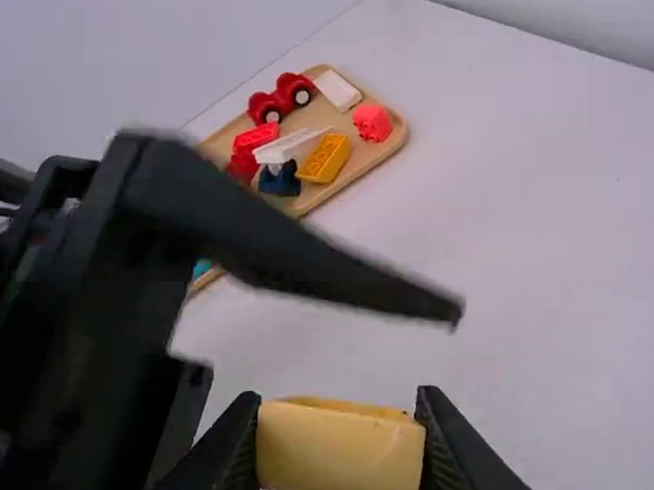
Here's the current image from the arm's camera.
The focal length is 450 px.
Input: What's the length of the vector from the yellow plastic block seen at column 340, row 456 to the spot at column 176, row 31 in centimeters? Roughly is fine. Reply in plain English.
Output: Straight-line distance, the yellow plastic block seen at column 340, row 456 to the spot at column 176, row 31: 74 cm.
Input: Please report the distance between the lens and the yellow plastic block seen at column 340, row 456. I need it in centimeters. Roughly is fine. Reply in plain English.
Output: Along the camera's viewing axis, the yellow plastic block seen at column 340, row 456 is 8 cm out.
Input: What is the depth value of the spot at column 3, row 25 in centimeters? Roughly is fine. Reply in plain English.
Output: Relative to the camera, the spot at column 3, row 25 sits at a depth of 60 cm.
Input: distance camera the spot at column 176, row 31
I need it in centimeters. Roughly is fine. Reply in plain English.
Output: The spot at column 176, row 31 has a depth from the camera of 68 cm.
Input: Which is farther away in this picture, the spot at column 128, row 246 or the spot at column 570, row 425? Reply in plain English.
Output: Of the spot at column 128, row 246 and the spot at column 570, row 425, the one with the larger depth is the spot at column 570, row 425.
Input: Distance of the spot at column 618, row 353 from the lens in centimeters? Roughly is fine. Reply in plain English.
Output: The distance from the camera to the spot at column 618, row 353 is 26 cm.
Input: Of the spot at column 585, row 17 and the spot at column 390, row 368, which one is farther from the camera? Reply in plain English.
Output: Comparing the spot at column 585, row 17 and the spot at column 390, row 368, the more distant object is the spot at column 585, row 17.
